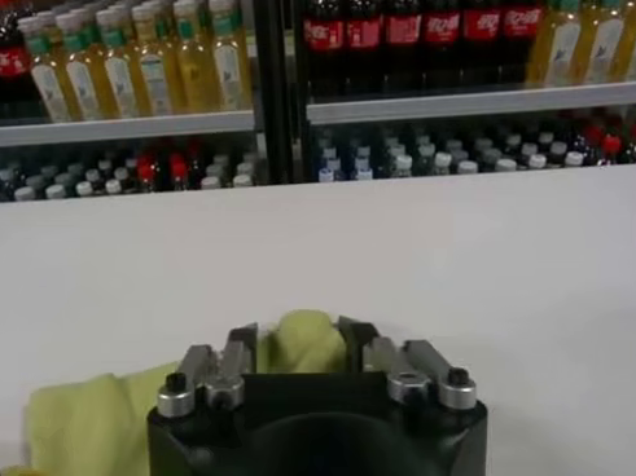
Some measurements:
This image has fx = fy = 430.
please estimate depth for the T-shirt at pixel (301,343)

0.247 m

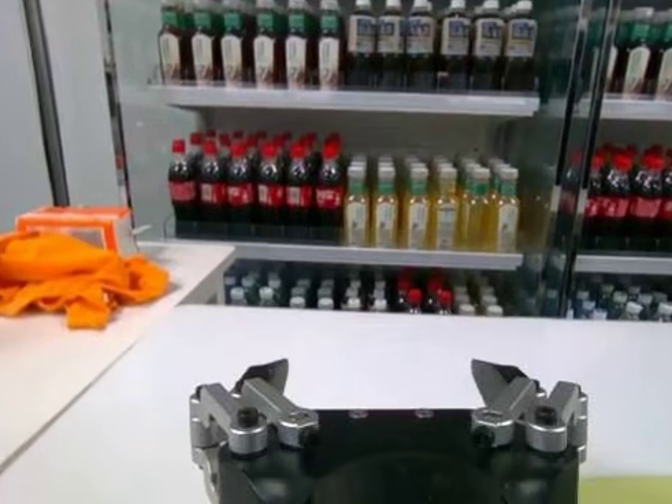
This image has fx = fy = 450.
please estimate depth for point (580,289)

1.236 m

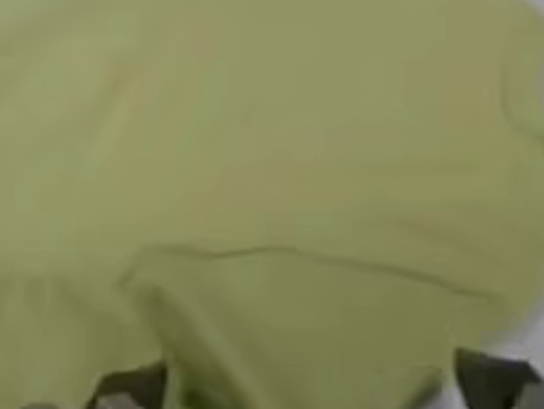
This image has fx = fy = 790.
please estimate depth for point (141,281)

0.278 m

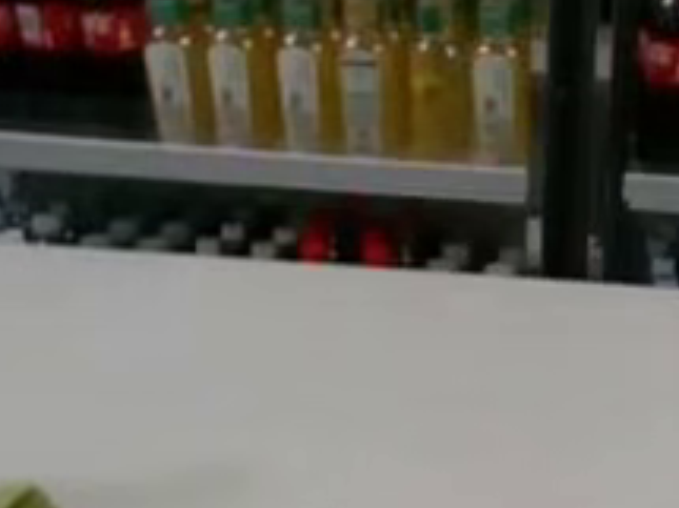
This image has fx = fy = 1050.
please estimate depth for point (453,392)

0.517 m

